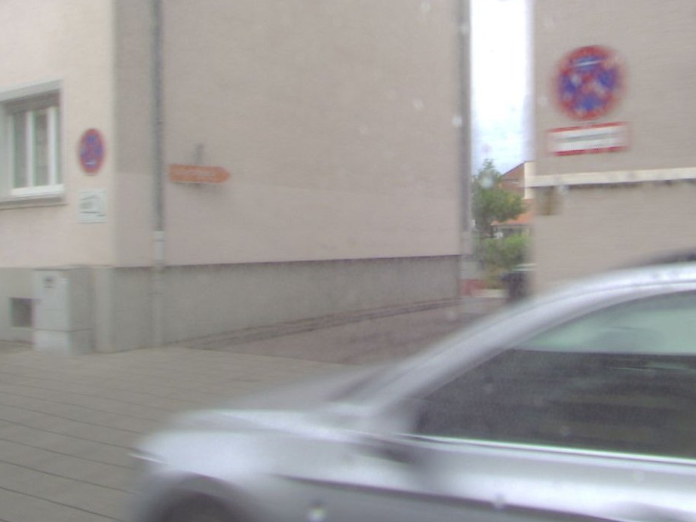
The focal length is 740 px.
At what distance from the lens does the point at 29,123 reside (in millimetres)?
11864

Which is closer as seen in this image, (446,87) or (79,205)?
(79,205)

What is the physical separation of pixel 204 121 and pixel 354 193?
3.62 m

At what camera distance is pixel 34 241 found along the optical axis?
1105 centimetres

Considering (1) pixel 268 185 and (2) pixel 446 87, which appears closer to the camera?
(1) pixel 268 185

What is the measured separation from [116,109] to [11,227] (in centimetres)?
283

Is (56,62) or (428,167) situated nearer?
(56,62)

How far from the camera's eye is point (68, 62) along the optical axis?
10428 mm

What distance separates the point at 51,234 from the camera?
423 inches

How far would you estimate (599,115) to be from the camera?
553cm

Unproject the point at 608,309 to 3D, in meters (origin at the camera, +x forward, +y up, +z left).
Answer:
(1.83, -0.12, -0.67)

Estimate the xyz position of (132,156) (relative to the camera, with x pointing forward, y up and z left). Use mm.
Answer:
(9975, 1313, 2776)

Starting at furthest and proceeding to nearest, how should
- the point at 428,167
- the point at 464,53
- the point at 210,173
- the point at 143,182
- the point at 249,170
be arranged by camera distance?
the point at 428,167 → the point at 249,170 → the point at 210,173 → the point at 143,182 → the point at 464,53

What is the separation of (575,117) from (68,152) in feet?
23.9

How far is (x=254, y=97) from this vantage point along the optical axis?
38.2ft

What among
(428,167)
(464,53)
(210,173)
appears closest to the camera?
(464,53)

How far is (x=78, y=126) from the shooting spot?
33.7 ft

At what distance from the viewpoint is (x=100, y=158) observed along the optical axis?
32.8 feet

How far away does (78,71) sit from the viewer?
10.3 meters

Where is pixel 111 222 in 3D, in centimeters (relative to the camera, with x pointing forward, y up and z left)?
(991, 48, 301)

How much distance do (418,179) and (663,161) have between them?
10.2 m

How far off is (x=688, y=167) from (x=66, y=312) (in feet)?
25.4

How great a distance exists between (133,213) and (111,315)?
1.30 m
